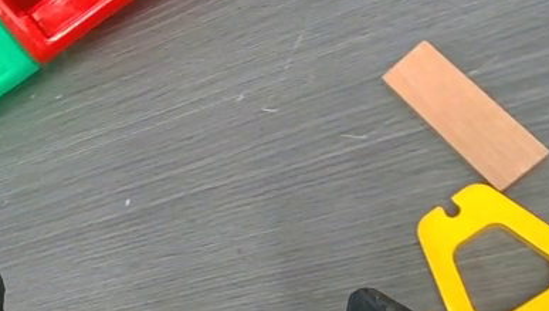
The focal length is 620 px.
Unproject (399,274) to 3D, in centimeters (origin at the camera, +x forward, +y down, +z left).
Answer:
(28.7, 5.5, -5.6)

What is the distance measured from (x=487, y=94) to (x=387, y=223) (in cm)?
7.3

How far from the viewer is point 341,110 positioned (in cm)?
31.8

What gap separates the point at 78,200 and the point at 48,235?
1.14 inches

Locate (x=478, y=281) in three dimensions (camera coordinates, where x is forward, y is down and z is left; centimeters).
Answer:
(27.5, 5.5, -8.7)

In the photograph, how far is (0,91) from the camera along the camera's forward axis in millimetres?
362

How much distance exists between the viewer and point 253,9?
35.0cm

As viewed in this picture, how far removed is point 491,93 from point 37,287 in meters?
0.267

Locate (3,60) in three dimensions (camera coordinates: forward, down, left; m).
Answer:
(0.353, -0.057, 0.161)

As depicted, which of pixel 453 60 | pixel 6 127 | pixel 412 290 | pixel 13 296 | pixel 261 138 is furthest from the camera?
pixel 6 127

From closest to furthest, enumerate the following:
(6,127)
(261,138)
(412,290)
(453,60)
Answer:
(412,290)
(453,60)
(261,138)
(6,127)

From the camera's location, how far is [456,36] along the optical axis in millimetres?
309

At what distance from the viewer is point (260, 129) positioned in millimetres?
329

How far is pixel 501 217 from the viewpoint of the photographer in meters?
0.266

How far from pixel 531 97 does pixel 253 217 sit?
0.137m

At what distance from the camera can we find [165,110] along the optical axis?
0.353 meters

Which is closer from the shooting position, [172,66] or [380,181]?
[380,181]

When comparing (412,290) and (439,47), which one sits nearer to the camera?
(412,290)

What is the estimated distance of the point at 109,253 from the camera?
1.114 feet

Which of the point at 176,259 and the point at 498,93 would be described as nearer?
the point at 498,93

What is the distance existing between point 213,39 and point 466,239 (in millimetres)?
174

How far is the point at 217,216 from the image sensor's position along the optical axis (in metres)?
0.324

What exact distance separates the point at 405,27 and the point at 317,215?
10.1 cm
